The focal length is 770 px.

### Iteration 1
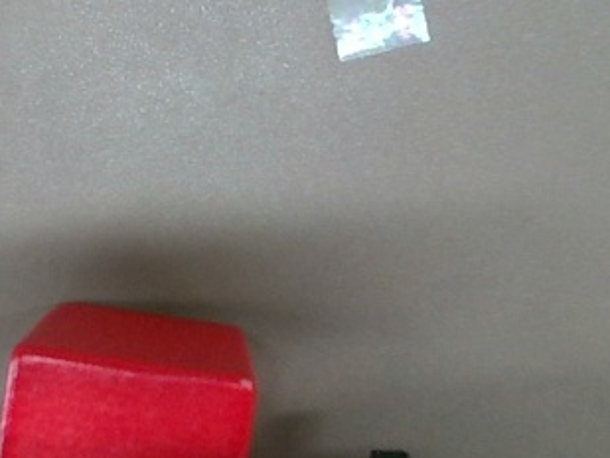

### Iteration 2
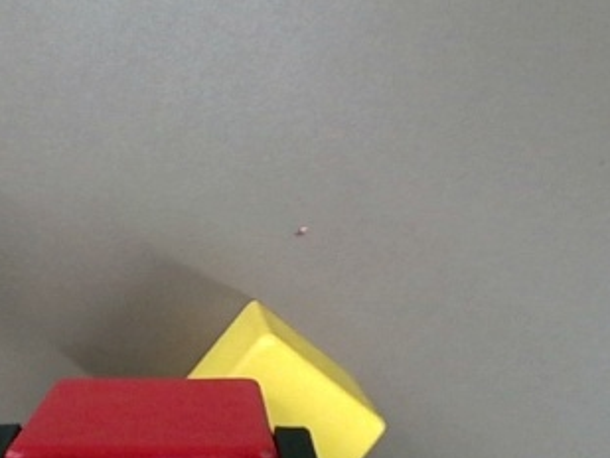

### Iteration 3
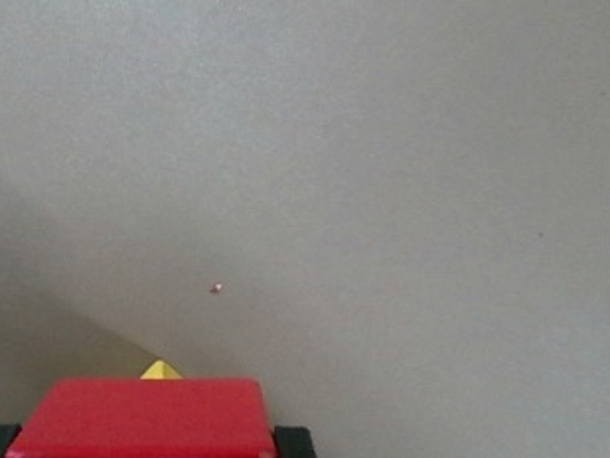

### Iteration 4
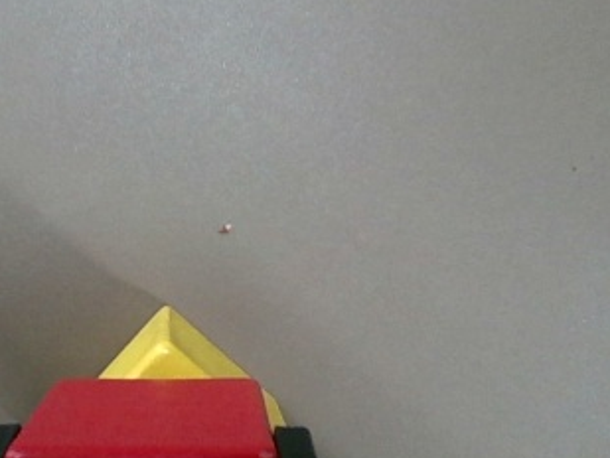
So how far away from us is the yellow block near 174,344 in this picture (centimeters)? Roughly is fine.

20 centimetres

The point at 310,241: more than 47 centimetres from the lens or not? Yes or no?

No

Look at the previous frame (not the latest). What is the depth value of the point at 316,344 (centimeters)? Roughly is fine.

27 centimetres

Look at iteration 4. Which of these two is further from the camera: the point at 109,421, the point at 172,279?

The point at 172,279

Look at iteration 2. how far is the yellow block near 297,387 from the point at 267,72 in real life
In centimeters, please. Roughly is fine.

11 centimetres

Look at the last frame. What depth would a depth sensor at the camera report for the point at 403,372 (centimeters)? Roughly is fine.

26 centimetres

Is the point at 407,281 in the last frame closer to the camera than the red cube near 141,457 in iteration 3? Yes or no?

No

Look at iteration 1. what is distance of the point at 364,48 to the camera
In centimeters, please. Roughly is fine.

20 centimetres

